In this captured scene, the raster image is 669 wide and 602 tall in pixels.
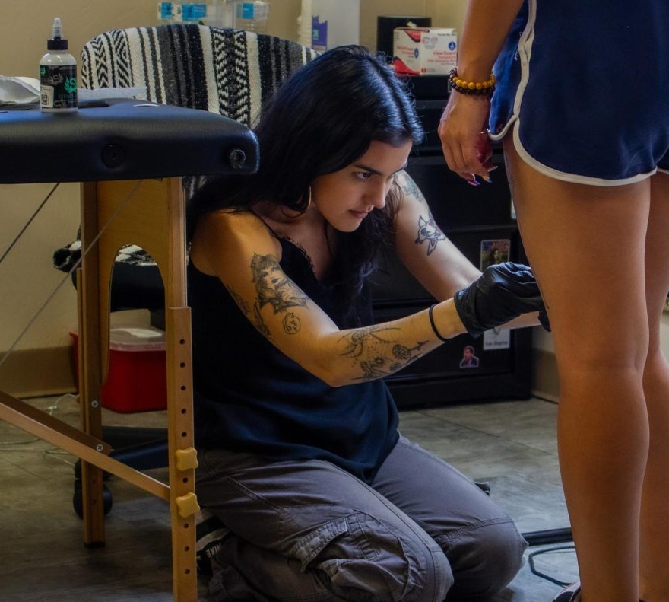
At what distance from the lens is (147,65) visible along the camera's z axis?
4.51 m

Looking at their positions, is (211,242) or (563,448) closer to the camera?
(563,448)

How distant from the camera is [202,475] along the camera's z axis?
3.61 meters

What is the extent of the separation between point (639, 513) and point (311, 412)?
33.3 inches

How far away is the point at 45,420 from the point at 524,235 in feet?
3.43

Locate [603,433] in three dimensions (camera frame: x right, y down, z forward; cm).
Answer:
(29, 14, 273)

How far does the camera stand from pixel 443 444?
17.4 ft

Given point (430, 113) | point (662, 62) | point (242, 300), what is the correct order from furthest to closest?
1. point (430, 113)
2. point (242, 300)
3. point (662, 62)

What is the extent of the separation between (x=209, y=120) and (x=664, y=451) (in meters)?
0.68

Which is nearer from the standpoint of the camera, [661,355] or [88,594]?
[661,355]

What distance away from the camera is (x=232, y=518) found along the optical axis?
11.6 feet

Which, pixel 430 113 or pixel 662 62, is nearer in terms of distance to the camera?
pixel 662 62

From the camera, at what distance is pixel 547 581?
12.1 feet

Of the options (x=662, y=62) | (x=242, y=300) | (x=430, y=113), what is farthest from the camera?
(x=430, y=113)

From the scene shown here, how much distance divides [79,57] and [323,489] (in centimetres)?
252

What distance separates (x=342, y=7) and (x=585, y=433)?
348cm

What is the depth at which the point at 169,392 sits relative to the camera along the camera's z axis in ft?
10.8

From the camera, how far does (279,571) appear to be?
3.43m

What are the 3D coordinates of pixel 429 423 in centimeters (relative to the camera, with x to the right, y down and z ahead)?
(21, 27, 566)

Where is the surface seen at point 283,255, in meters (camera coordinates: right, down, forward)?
(-0.07, -0.06, 3.56)

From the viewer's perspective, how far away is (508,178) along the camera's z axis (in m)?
2.79

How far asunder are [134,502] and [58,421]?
2.58ft

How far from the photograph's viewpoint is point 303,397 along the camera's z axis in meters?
3.63
